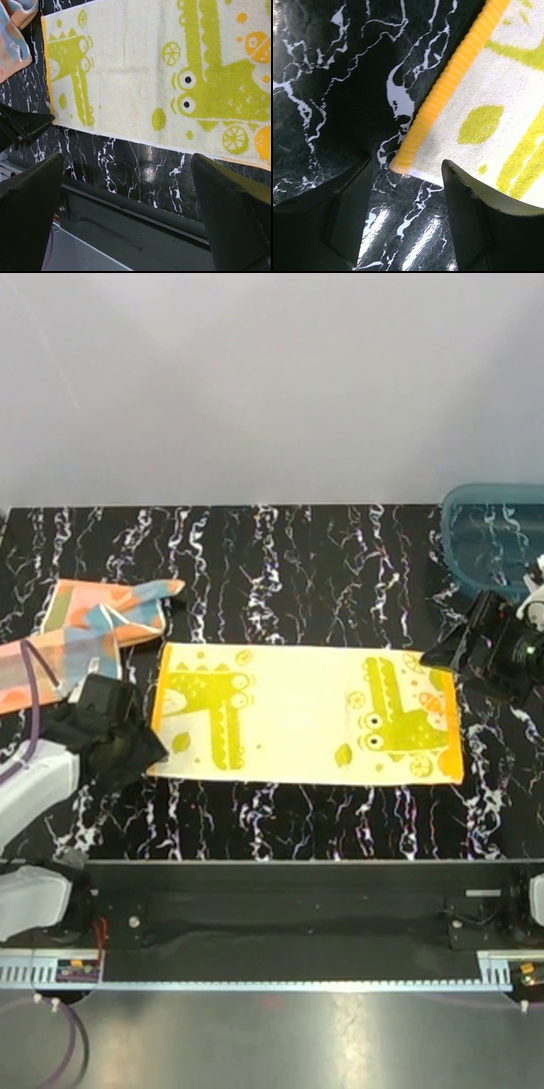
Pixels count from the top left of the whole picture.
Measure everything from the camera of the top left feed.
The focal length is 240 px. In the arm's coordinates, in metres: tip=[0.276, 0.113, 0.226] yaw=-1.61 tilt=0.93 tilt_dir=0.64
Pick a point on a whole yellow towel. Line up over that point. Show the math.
Whole yellow towel: pixel (176, 80)
Going straight down, the gripper lands at: (234, 115)
Offset right in the picture ≈ -0.085 m
Offset up in the picture ≈ 0.044 m
Picture right, in the arm's axes = (cos(yaw), sin(yaw)) = (cos(-1.61), sin(-1.61)) = (-0.039, -0.999)
Picture up, in the arm's axes = (-sin(yaw), cos(yaw)) = (0.999, -0.039)
Move = offset right * picture right + offset up * picture up = -0.085 * (-0.039, -0.999) + 0.044 * (0.999, -0.039) = (0.047, 0.083) m
Goal = tip + move = (0.276, 0.113) + (0.047, 0.083) = (0.323, 0.196) m
Length of the move = sqrt(0.047^2 + 0.083^2) = 0.095 m
Lined up to begin with (within 0.02 m)? 0.095 >= 0.02, so no
